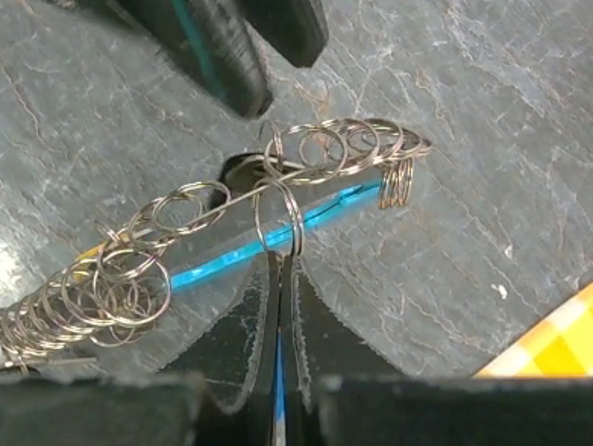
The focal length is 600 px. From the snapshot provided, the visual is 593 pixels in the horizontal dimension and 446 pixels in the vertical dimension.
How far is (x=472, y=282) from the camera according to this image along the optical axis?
0.337 metres

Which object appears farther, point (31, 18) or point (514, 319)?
point (514, 319)

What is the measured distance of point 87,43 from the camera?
1.007 ft

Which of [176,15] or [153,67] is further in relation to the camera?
[153,67]

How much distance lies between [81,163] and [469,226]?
21.7cm

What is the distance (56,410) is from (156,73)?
0.301 metres

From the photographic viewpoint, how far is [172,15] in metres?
0.107

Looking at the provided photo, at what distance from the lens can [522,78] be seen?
0.396 metres

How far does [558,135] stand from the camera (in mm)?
391

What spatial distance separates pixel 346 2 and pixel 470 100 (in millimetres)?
101

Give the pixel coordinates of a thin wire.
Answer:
(203,187)

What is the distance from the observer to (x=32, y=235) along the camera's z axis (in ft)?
0.893

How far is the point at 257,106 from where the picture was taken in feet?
0.397

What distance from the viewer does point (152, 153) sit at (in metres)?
0.301

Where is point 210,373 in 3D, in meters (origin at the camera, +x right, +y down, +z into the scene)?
(-0.012, 0.020, 0.081)

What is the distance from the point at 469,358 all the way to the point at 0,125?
0.268m

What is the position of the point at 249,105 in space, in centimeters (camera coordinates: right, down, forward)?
(-1.0, -2.4, 11.9)

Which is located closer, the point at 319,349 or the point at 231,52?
the point at 319,349
